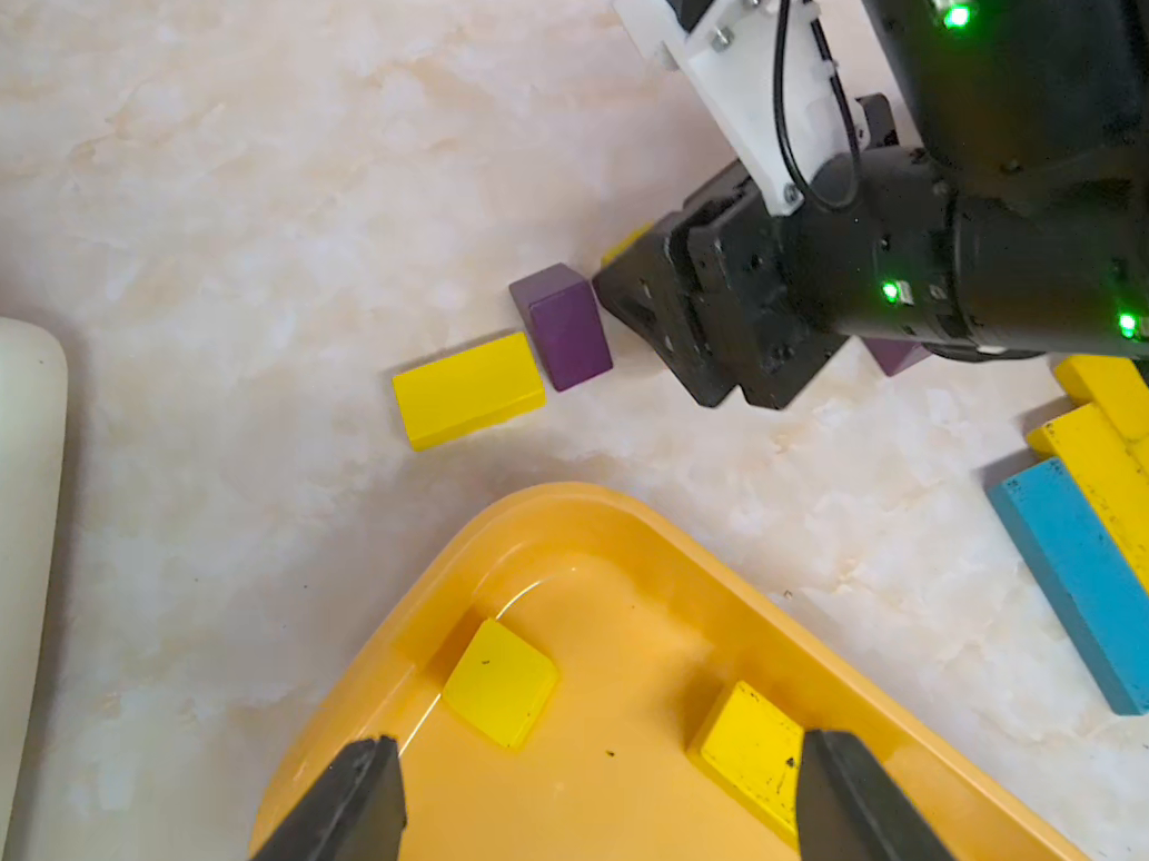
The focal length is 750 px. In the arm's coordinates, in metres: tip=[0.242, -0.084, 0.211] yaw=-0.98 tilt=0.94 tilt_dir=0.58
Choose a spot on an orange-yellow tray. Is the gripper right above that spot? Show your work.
Orange-yellow tray: at (578, 839)
Going straight down, the gripper lands at: (588, 772)
Offset right in the picture ≈ -0.004 m
Offset up in the picture ≈ -0.020 m
Picture right, in the arm's axes = (cos(yaw), sin(yaw)) = (cos(-0.98), sin(-0.98)) = (0.557, -0.830)
Picture up, in the arm's axes = (-sin(yaw), cos(yaw)) = (0.830, 0.557)
Move = offset right × picture right + offset up × picture up = -0.004 × (0.557, -0.830) + (-0.020) × (0.830, 0.557) = (-0.019, -0.008) m
New position = tip + move = (0.242, -0.084) + (-0.019, -0.008) = (0.223, -0.092) m
Length of the move = √((-0.019)² + (-0.008)²) = 0.021 m
Lined up (within 0.02 m)? 0.021 ≥ 0.02, so no
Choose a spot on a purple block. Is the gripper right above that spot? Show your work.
Purple block: at (556, 300)
Going straight down, the gripper lands at: (588, 772)
Offset right in the picture ≈ -0.013 m
Offset up in the picture ≈ 0.169 m
Picture right, in the arm's axes = (cos(yaw), sin(yaw)) = (cos(-0.98), sin(-0.98)) = (0.557, -0.830)
Picture up, in the arm's axes = (-sin(yaw), cos(yaw)) = (0.830, 0.557)
Move = offset right × picture right + offset up × picture up = -0.013 × (0.557, -0.830) + 0.169 × (0.830, 0.557) = (0.133, 0.105) m
New position = tip + move = (0.242, -0.084) + (0.133, 0.105) = (0.375, 0.021) m
Length of the move = √(0.133² + 0.105²) = 0.169 m
Lined up (within 0.02 m)? 0.169 ≥ 0.02, so no
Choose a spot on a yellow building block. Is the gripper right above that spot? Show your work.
Yellow building block: at (497, 690)
Going straight down, the gripper lands at: (588, 772)
Offset right in the picture ≈ -0.031 m
Offset up in the picture ≈ 0.023 m
Picture right, in the arm's axes = (cos(yaw), sin(yaw)) = (cos(-0.98), sin(-0.98)) = (0.557, -0.830)
Picture up, in the arm's axes = (-sin(yaw), cos(yaw)) = (0.830, 0.557)
Move = offset right × picture right + offset up × picture up = -0.031 × (0.557, -0.830) + 0.023 × (0.830, 0.557) = (0.002, 0.039) m
New position = tip + move = (0.242, -0.084) + (0.002, 0.039) = (0.244, -0.045) m
Length of the move = √(0.002² + 0.039²) = 0.039 m
Lined up (within 0.02 m)? 0.039 ≥ 0.02, so no
